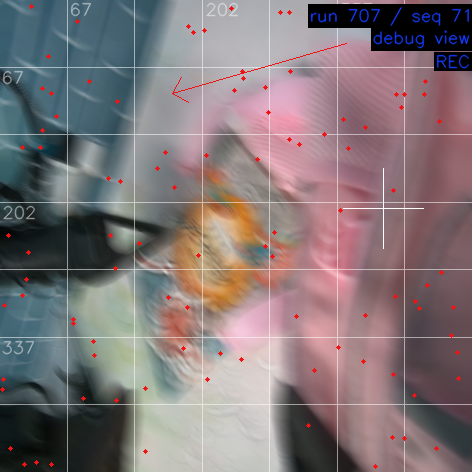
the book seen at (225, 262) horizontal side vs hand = right
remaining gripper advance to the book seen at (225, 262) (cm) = 15.7
